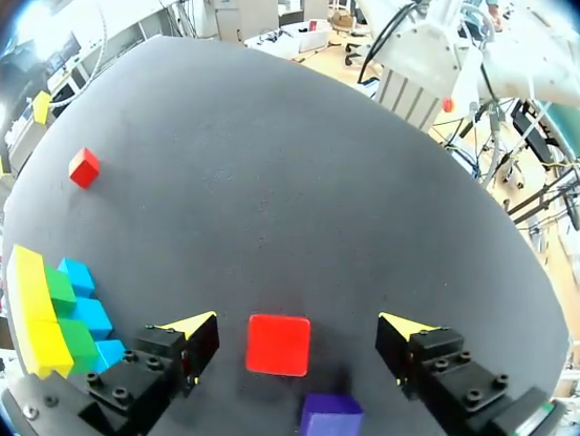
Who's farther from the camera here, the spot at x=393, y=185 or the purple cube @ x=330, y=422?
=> the spot at x=393, y=185
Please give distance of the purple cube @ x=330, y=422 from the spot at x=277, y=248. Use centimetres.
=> 11.3 cm
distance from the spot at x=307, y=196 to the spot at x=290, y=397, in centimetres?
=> 13.9 cm
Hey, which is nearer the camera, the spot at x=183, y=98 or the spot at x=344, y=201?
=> the spot at x=344, y=201
